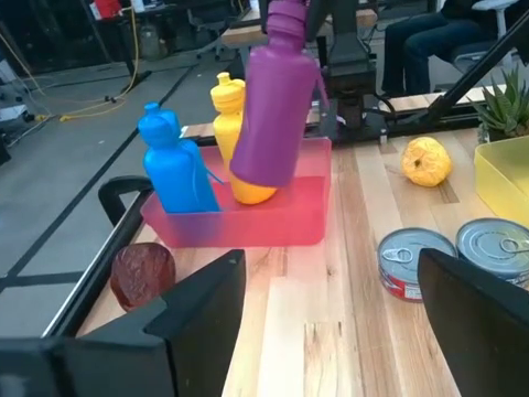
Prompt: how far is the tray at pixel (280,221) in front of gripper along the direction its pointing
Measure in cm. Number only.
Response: 31.6

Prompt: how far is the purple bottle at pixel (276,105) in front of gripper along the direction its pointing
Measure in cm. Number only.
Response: 25.8

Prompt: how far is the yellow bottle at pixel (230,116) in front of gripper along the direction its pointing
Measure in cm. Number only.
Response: 40.7

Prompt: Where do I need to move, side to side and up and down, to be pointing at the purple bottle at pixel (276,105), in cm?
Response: left by 3.9, up by 2.5

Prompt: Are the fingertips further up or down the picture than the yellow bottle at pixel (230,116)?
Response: down

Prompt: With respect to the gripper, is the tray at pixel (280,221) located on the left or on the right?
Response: left

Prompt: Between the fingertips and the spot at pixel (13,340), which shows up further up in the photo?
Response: the fingertips

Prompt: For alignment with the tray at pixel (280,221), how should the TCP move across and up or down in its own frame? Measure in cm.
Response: left by 4.3, down by 12.0

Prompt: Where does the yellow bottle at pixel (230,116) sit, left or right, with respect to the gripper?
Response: left

